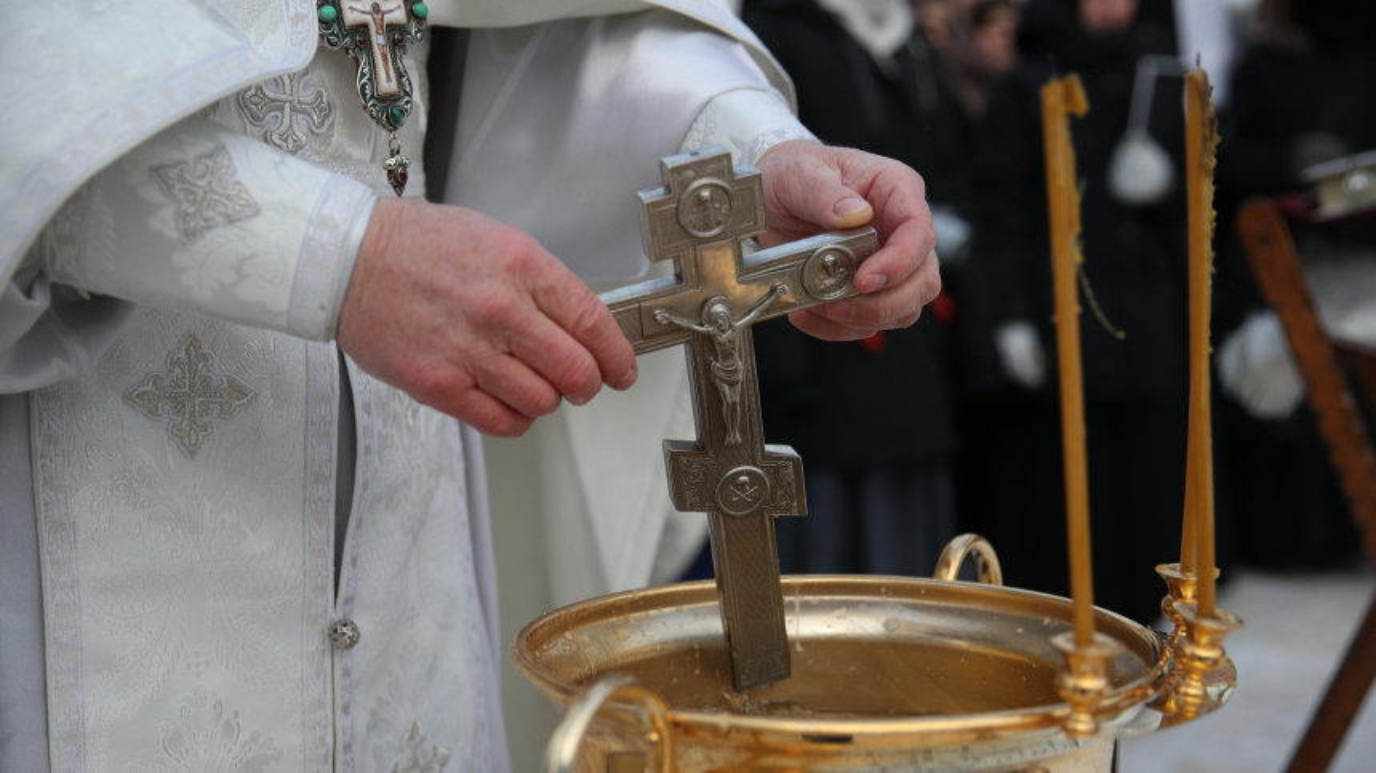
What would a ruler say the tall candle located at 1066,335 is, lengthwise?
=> I make the tall candle located at 1066,335 about 26.0 centimeters.
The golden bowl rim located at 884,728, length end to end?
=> Approximately 31.3 centimeters.
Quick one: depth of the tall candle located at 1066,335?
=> Approximately 92.0 centimeters.
